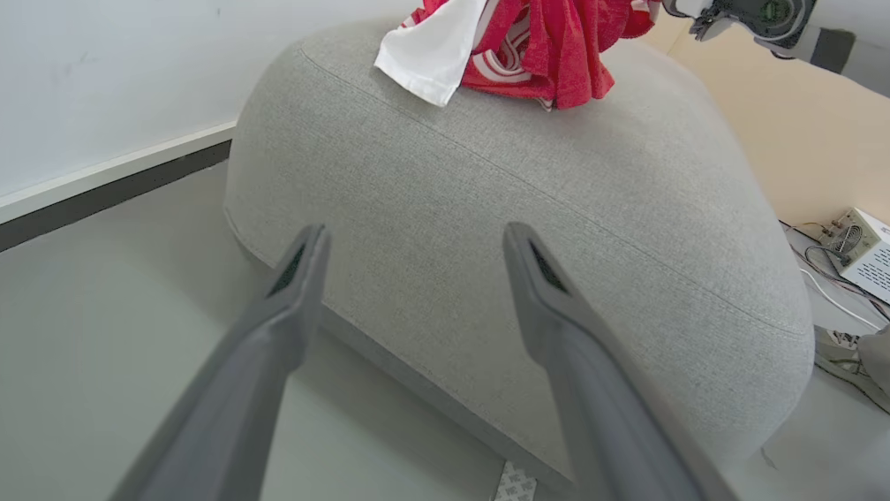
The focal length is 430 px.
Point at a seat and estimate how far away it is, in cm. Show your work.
Location: (546, 219)
Edges: (290, 46), (795, 406)
Apparent span = sqrt((795 - 290)**2 + (406 - 46)**2) = 620 px
Physical span ~ 51.4 cm
Depth = focal length * physical span / apparent span = 430 * 51.4 / 620 = 35.6 cm
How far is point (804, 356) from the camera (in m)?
0.312
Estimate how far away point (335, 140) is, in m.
0.370
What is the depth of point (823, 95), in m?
1.197
